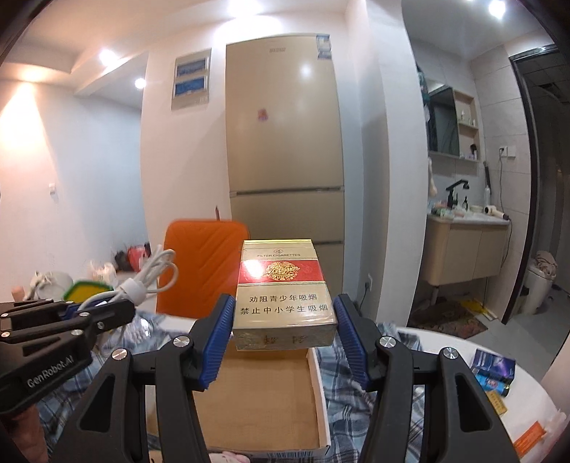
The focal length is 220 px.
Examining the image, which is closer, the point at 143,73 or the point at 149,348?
the point at 149,348

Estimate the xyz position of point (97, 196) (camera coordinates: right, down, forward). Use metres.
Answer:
(-2.424, -0.488, 2.107)

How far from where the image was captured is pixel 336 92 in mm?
853

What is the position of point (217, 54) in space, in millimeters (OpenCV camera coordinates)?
(-506, -1358, 1243)

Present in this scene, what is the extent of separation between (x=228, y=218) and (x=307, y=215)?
74.9 cm

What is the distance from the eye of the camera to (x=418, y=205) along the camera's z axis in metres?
1.01

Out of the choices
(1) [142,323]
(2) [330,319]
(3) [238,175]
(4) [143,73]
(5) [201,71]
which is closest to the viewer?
(2) [330,319]

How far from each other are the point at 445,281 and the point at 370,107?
1.16 meters

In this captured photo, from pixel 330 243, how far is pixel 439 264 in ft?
2.34

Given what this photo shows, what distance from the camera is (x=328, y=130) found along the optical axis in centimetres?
89.9

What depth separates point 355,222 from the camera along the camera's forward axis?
153.0cm

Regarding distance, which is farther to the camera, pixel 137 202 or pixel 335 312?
pixel 137 202

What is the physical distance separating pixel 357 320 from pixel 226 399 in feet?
0.89

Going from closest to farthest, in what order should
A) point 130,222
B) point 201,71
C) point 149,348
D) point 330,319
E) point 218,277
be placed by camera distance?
point 330,319 → point 149,348 → point 218,277 → point 201,71 → point 130,222

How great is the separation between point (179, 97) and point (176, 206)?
86.4 cm

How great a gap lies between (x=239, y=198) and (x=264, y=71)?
0.63 m

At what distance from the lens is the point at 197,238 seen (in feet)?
2.10

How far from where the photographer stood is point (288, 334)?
103 mm

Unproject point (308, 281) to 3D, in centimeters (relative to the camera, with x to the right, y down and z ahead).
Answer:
(1.4, 3.0, 12.9)

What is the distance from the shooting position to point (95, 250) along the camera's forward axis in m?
2.10

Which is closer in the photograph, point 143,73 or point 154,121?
point 154,121

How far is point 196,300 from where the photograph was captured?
0.65 metres

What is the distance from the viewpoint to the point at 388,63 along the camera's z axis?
0.85m
